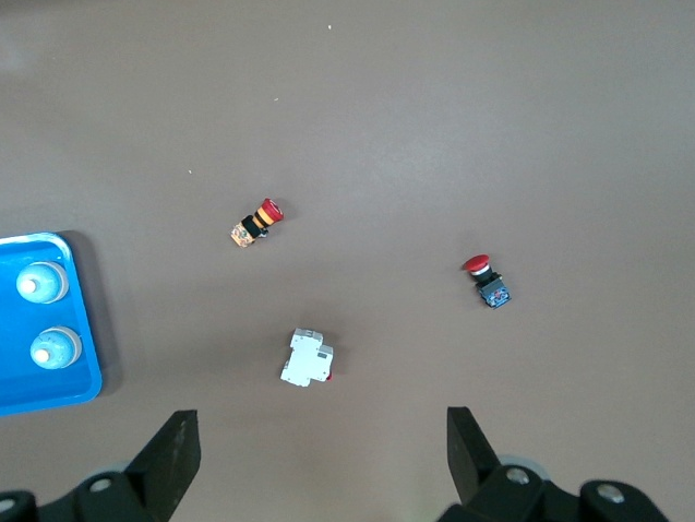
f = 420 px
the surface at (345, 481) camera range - 27.4 inches.
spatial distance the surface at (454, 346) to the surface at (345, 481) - 11.4 inches.
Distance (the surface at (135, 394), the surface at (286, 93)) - 20.8 inches.
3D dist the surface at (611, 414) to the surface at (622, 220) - 12.5 inches.
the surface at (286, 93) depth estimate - 24.3 inches.
